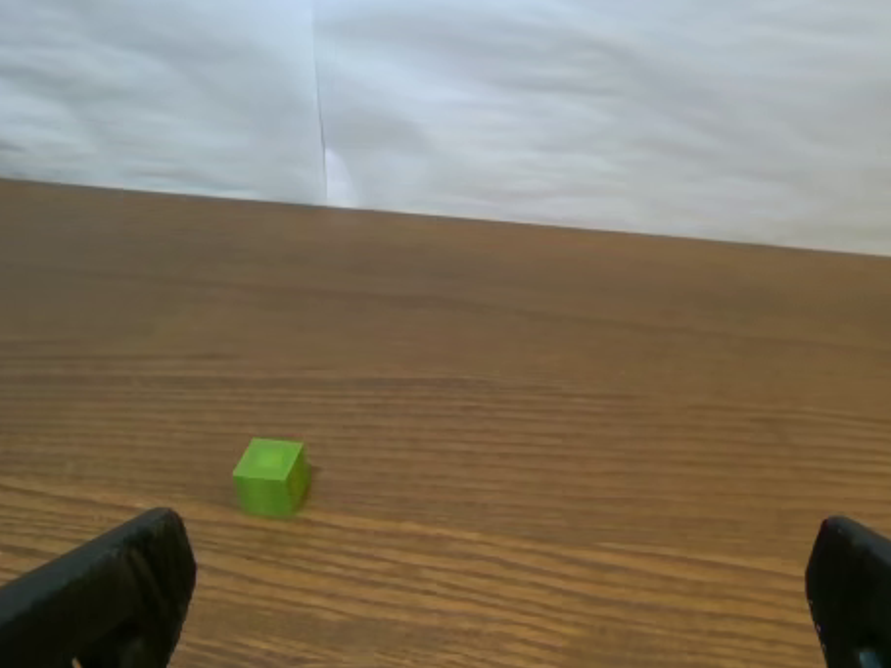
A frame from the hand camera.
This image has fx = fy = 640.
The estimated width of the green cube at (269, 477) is 3.6 centimetres.
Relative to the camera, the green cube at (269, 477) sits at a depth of 30.7 centimetres.
